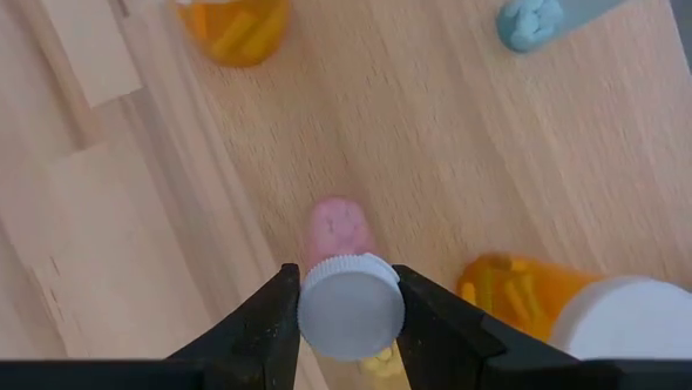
the depth at the pink bottle @ x=334, y=227 in cm? Round it. about 15 cm
